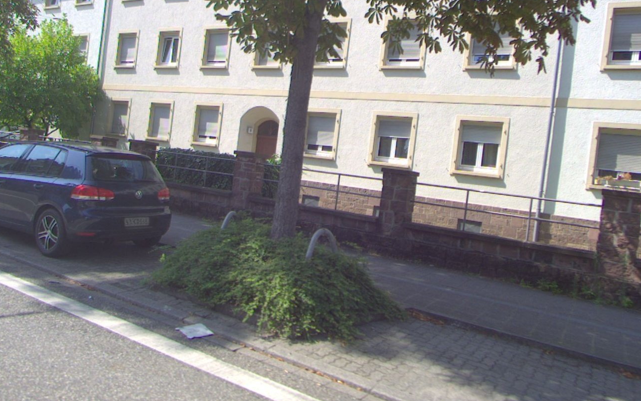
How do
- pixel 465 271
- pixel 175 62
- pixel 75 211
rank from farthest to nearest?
pixel 175 62 → pixel 465 271 → pixel 75 211

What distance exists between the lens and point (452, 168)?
14.6m

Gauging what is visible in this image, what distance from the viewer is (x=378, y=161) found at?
16.0 m

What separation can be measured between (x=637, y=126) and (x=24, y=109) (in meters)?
21.9

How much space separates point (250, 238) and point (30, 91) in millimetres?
18198

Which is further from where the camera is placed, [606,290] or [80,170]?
[606,290]

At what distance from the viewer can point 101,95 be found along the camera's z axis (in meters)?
22.7

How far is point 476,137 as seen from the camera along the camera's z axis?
567 inches

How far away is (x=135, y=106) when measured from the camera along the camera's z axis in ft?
71.3

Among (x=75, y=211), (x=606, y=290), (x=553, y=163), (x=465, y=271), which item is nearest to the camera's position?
(x=75, y=211)

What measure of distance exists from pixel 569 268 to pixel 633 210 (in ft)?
4.02

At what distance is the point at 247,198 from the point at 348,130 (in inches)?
258

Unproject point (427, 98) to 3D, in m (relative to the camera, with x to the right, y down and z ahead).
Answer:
(3.28, -3.03, 14.97)

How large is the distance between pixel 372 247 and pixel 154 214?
13.3 feet

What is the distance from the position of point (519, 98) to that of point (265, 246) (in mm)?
10726

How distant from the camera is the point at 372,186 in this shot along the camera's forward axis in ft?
52.2

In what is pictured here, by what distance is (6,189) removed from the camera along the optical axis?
686 centimetres

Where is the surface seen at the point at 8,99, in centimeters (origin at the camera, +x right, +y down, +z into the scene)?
(-1271, -397, 1983)

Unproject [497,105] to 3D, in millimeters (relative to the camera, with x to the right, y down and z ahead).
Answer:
(5067, -2619, 13954)

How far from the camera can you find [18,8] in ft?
41.5

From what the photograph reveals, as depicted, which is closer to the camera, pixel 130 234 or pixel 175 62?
pixel 130 234

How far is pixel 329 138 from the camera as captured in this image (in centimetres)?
1688

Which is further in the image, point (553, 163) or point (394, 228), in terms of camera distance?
point (553, 163)
